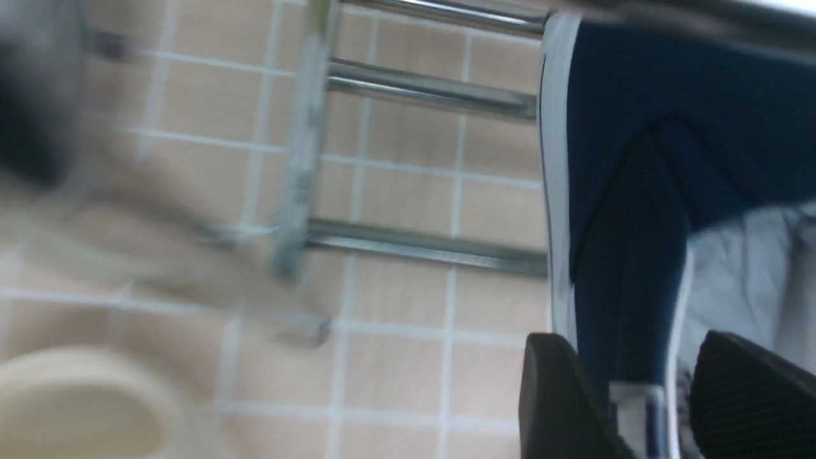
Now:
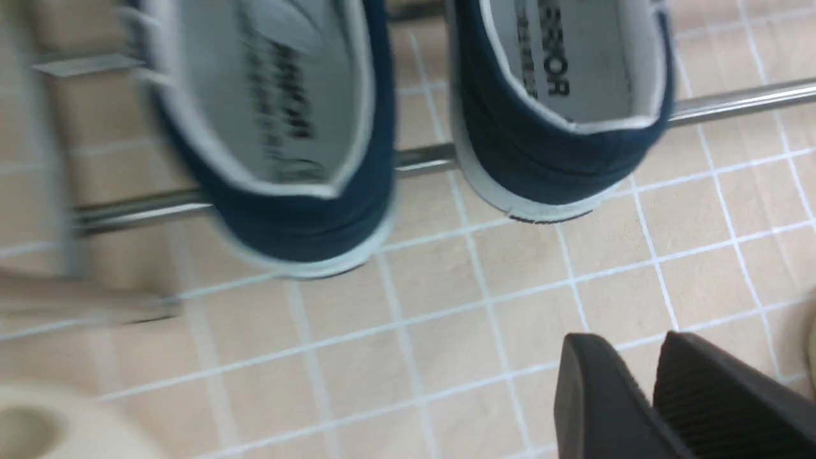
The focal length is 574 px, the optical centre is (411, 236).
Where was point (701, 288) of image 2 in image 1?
out of view
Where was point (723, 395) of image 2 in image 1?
on the gripper
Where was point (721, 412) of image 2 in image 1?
on the gripper
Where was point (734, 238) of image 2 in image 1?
out of view
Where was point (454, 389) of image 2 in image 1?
out of view
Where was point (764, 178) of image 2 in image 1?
out of view
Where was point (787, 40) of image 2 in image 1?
out of view
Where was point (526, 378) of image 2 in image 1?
out of view
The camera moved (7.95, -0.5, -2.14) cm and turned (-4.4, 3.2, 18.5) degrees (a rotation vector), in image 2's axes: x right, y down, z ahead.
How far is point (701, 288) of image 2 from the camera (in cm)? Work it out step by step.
In image 1: out of view, so can't triangulate
Depth by eye ≈ 31.9 cm
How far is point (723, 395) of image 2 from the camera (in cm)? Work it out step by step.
In image 1: it moves with the camera, so can't triangulate
Depth by eye ≈ 9.5 cm
